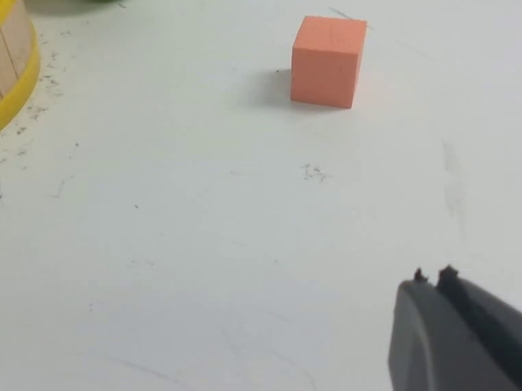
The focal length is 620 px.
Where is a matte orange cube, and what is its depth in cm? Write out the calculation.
Pixel: (329, 44)
Opposite edges: (320, 104), (332, 18)
Size in the image = √((332 − 320)² + (104 − 18)²) = 87 px
Real size ≈ 4.7 cm
Depth = focal length × real size ÷ size in the image = 620 × 4.7 ÷ 87 = 33.5 cm
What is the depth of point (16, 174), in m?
0.327
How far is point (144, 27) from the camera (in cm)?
42.4
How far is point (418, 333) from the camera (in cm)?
9.2
